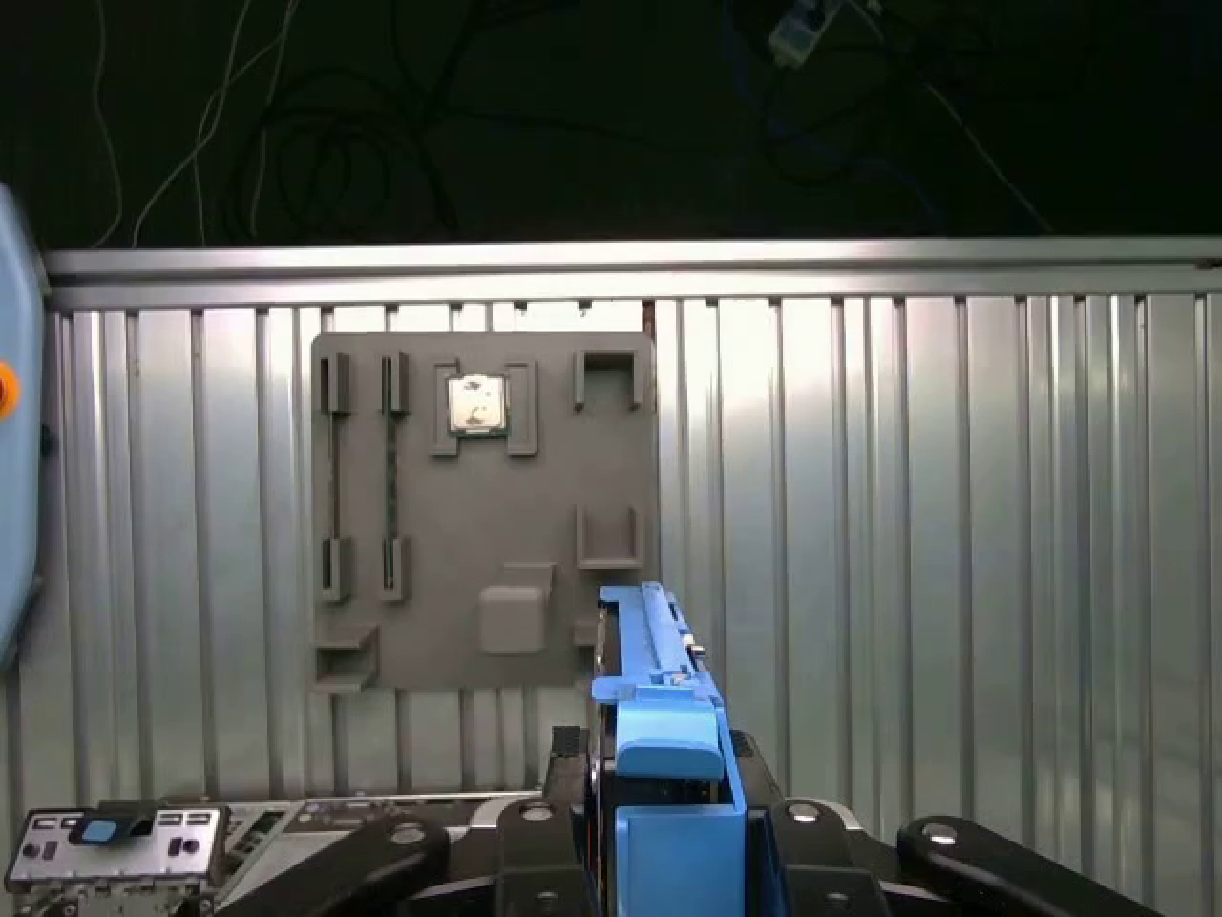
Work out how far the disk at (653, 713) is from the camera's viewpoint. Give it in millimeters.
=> It's roughly 127 millimeters from the lens.
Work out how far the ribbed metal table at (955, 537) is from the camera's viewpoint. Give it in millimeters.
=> It's roughly 475 millimeters from the lens.
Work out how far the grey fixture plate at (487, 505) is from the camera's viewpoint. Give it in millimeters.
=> It's roughly 458 millimeters from the lens.
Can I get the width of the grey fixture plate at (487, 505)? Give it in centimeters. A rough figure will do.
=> About 21 centimeters, judging by the image.
